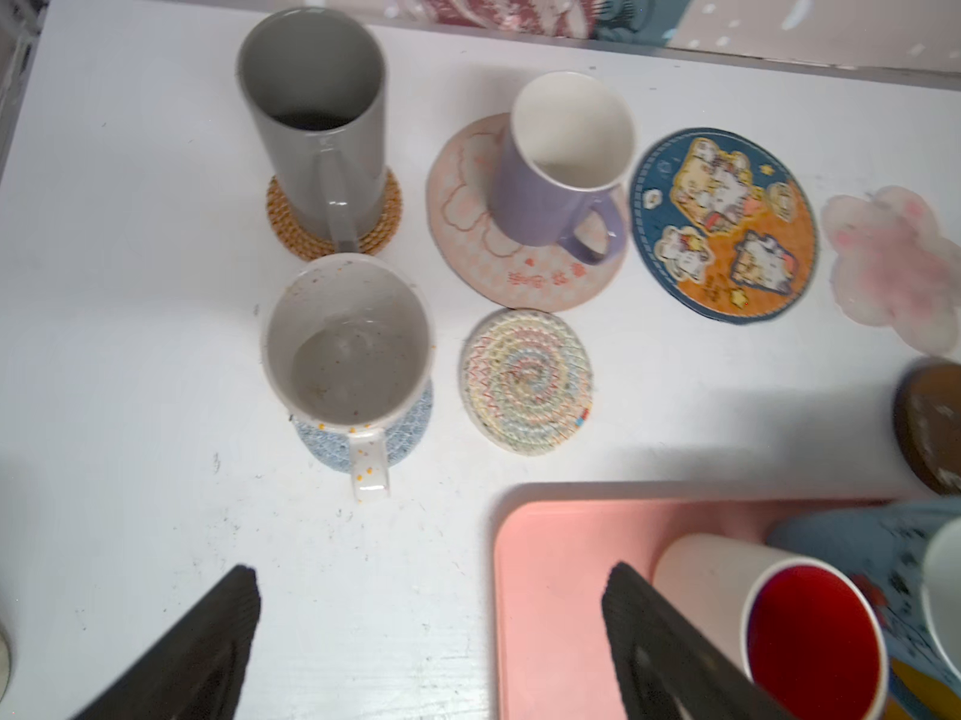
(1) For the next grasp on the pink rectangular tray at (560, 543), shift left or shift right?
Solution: Right.
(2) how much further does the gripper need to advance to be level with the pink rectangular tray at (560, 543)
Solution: Approx. 5.5 inches.
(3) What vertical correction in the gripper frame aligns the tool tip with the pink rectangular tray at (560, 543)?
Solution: Down: 6.2 inches.
